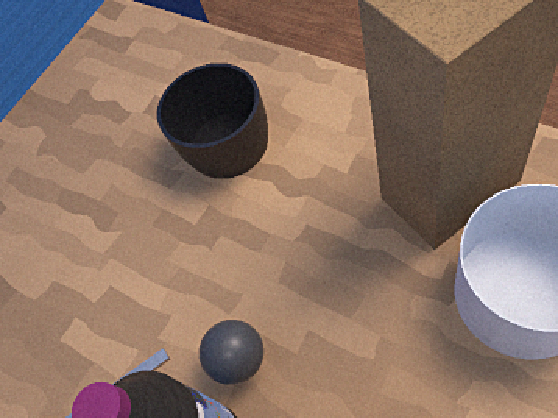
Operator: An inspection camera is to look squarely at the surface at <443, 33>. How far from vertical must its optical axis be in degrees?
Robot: 0
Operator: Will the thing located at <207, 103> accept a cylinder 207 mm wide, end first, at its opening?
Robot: no
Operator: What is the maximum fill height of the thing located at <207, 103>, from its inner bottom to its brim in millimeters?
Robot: 66
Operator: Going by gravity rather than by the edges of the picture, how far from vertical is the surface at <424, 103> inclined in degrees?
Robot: 0
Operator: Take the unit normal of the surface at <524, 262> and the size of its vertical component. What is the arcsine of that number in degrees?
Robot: 90
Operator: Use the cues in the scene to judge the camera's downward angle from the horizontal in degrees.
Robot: 57
